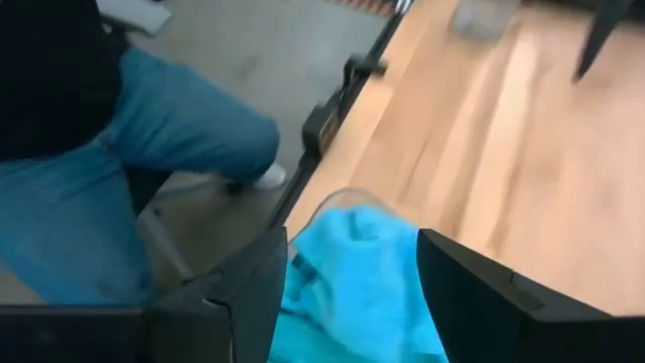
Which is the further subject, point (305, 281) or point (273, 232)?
point (305, 281)

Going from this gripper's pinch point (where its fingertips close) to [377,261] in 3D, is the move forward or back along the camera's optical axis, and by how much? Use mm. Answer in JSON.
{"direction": "forward", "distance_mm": 72}

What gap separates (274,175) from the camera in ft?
4.206

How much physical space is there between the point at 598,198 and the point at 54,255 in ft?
2.746

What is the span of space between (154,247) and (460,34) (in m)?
1.135

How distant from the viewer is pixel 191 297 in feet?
0.200

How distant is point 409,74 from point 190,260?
1.028 m

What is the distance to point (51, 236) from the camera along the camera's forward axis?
58.2 centimetres

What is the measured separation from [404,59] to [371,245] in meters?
0.404

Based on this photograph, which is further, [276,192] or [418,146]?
[276,192]

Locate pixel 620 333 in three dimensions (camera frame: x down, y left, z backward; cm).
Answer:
(1.9, -3.7, -4.1)

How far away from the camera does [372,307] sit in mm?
182

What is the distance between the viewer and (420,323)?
0.194m

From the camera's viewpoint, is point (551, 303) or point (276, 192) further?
point (276, 192)

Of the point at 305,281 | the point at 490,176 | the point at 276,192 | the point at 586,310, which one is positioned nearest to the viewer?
the point at 586,310

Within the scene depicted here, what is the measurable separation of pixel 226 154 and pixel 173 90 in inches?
7.35

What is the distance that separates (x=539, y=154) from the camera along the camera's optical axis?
418 millimetres

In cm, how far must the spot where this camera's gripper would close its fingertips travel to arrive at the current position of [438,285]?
3.0

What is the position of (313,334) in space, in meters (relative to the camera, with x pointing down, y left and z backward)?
(0.100, 0.007, -0.216)

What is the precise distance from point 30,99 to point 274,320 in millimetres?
677

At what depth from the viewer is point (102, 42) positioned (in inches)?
24.33

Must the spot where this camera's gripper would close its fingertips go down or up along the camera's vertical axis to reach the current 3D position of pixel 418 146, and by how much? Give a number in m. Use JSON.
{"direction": "up", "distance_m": 0.067}

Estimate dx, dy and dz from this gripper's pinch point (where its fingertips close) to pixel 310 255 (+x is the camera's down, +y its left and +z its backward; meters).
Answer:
(0.032, 0.021, -0.123)

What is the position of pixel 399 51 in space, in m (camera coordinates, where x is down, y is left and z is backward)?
(-0.207, -0.117, -0.513)

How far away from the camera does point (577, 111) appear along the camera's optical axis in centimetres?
45.1

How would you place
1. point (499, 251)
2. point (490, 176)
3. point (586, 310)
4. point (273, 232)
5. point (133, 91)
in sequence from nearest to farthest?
1. point (586, 310)
2. point (273, 232)
3. point (499, 251)
4. point (490, 176)
5. point (133, 91)

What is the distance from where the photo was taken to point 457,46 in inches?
20.28
